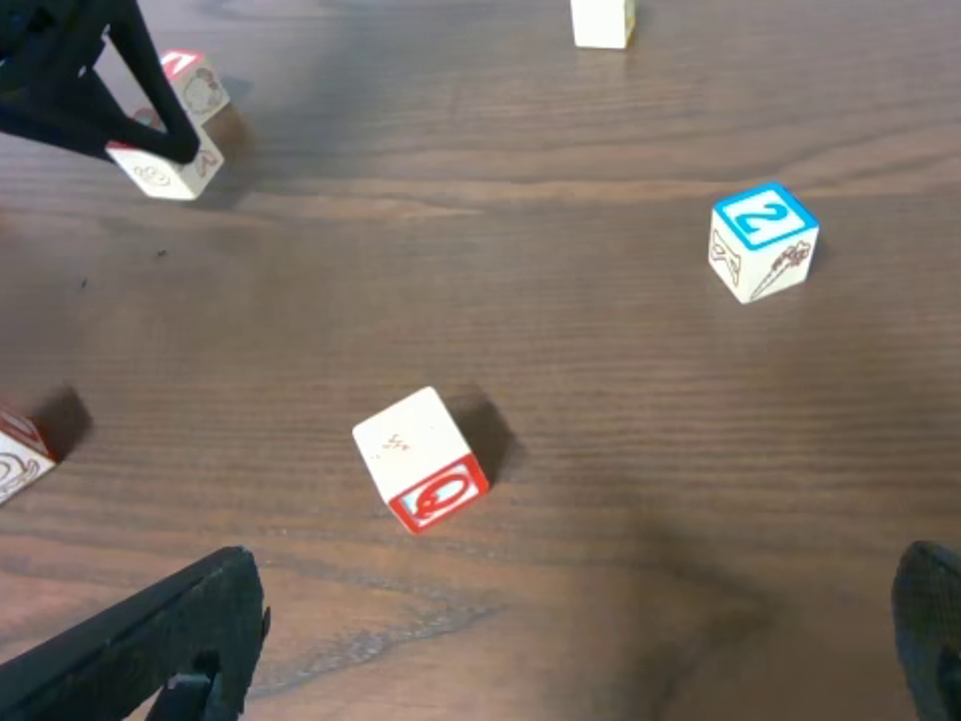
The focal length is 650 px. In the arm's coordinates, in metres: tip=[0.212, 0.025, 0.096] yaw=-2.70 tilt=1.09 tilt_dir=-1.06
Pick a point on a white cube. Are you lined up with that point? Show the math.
White cube: at (763, 237)
Spot straight below the gripper: (619, 717)
Error right in the picture ~ 0.061 m
Error up in the picture ~ 0.149 m
Picture right, in the arm's axes = (cos(yaw), sin(yaw)) = (cos(-2.70), sin(-2.70)) = (-0.904, -0.427)
Picture up, in the arm's axes = (-sin(yaw), cos(yaw)) = (0.427, -0.904)
Move = error right * picture right + error up * picture up = 0.061 * (-0.904, -0.427) + 0.149 * (0.427, -0.904) = (0.008, -0.161) m
Goal = tip + move = (0.212, 0.025) + (0.008, -0.161) = (0.220, -0.136) m
Length of the move = sqrt(0.008**2 + (-0.161)**2) = 0.161 m
Lined up (within 0.02 m)? 0.161 >= 0.02, so no
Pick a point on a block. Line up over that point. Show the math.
Block: at (417, 453)
Spot straight below the gripper: (619, 717)
Error right in the picture ~ -0.059 m
Error up in the picture ~ 0.071 m
Picture right, in the arm's axes = (cos(yaw), sin(yaw)) = (cos(-2.70), sin(-2.70)) = (-0.904, -0.427)
Picture up, in the arm's axes = (-sin(yaw), cos(yaw)) = (0.427, -0.904)
Move = error right * picture right + error up * picture up = -0.059 * (-0.904, -0.427) + 0.071 * (0.427, -0.904) = (0.084, -0.039) m
Goal = tip + move = (0.212, 0.025) + (0.084, -0.039) = (0.296, -0.014) m
Length of the move = sqrt(0.084**2 + (-0.039)**2) = 0.093 m
Lined up before the move (within 0.02 m)? 0.093 >= 0.02, so no
